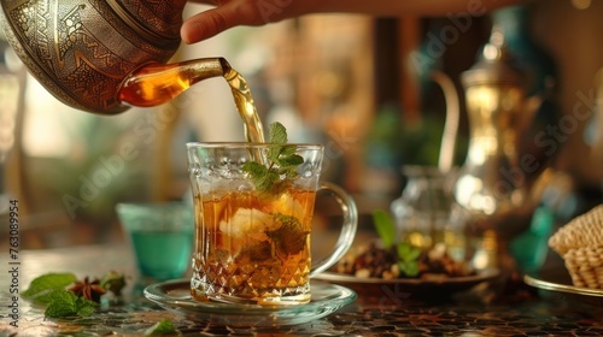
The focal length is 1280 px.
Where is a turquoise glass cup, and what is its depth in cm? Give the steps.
Pixel: (159, 237)
Edges: (140, 204), (180, 277)
Span in the image = √((180 - 140)² + (277 - 204)²) = 83 px
Physical span ≈ 7.0 cm
Distance from the camera = focal length · physical span / span in the image = 1280 · 7.0 / 83 = 108.0 cm
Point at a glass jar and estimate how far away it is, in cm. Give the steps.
Pixel: (429, 211)
Edges: (410, 166), (455, 259)
Span in the image = √((455 - 410)² + (259 - 166)²) = 103 px
Physical span ≈ 10.2 cm
Distance from the camera = focal length · physical span / span in the image = 1280 · 10.2 / 103 = 126.8 cm
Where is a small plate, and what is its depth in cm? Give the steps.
Pixel: (250, 313)
Edges: (146, 296), (349, 303)
Span in the image = √((349 - 146)² + (303 - 296)²) = 203 px
Physical span ≈ 13.3 cm
Distance from the camera = focal length · physical span / span in the image = 1280 · 13.3 / 203 = 83.9 cm
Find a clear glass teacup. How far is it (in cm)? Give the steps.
Pixel: (259, 222)
Edges: (258, 143), (259, 303)
Span in the image = √((259 - 258)² + (303 - 143)²) = 160 px
Physical span ≈ 10.8 cm
Distance from the camera = focal length · physical span / span in the image = 1280 · 10.8 / 160 = 86.4 cm
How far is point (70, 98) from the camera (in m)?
0.92
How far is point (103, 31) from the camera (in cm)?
89.0
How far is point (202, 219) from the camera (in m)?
0.88
